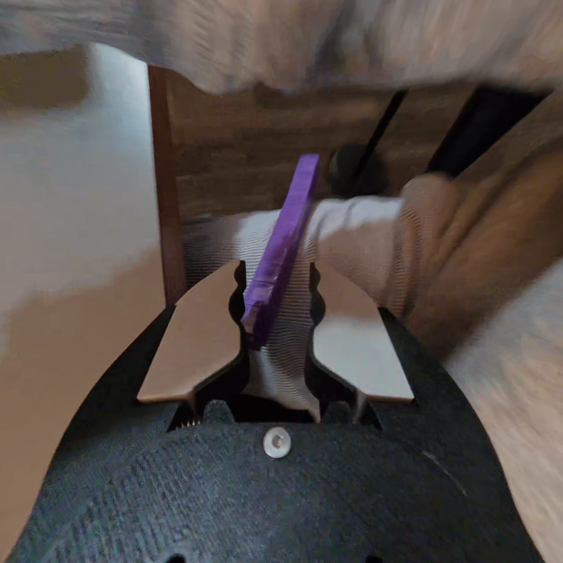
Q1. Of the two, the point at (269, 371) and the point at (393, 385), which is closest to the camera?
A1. the point at (393, 385)

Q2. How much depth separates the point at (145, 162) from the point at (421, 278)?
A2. ~4.3 centimeters

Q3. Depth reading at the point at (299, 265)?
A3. ~20.4 centimeters

